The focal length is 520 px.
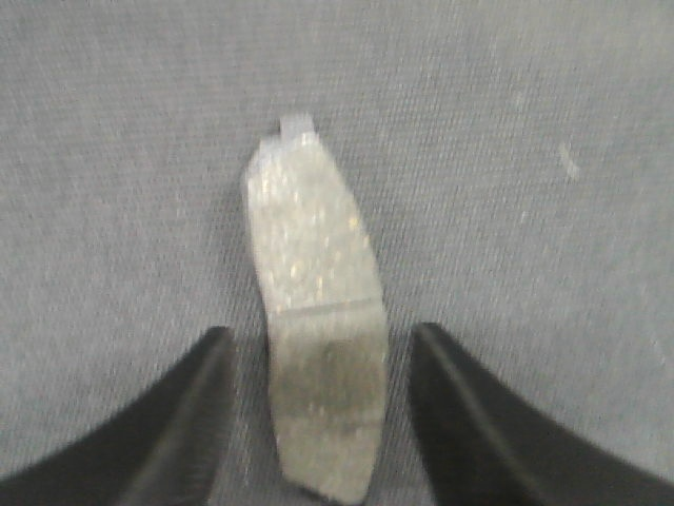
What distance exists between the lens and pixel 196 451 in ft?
0.29

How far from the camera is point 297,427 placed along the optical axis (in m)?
0.14

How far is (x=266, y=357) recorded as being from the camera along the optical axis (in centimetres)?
15.5

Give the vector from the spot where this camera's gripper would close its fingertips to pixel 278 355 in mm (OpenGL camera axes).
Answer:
(-13, -4, -22)

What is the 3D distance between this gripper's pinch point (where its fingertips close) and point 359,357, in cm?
2.5

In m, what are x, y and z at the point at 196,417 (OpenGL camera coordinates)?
(-0.022, -0.031, -0.087)

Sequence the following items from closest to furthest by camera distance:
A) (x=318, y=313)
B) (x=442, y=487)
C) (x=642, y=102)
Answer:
(x=442, y=487) → (x=318, y=313) → (x=642, y=102)

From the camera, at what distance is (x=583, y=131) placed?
16.2 centimetres

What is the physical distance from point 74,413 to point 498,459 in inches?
5.03

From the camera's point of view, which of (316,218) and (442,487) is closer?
(442,487)

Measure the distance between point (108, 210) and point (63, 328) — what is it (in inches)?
1.45

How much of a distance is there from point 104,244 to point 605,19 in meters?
0.17

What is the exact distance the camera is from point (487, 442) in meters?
0.08

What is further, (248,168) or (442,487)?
(248,168)

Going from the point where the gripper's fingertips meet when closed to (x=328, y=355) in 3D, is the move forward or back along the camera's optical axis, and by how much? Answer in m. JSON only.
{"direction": "forward", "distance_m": 0.022}

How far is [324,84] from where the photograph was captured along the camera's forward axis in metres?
0.16

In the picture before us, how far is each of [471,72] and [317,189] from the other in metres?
0.06

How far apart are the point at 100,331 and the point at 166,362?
0.02 metres

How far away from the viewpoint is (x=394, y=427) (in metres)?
0.16

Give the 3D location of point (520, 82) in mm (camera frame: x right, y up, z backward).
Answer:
(60, 46, -162)

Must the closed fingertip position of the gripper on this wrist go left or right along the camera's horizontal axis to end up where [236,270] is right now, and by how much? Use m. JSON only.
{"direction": "left", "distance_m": 0.027}

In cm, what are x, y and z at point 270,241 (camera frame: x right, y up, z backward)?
(-1.5, -0.3, -14.2)

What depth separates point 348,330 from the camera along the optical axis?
0.469ft

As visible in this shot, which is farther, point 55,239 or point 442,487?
point 55,239

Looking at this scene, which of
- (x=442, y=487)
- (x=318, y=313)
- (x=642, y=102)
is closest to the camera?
(x=442, y=487)

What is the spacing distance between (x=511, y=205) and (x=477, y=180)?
1.3 cm

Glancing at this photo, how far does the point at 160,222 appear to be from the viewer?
0.15 m
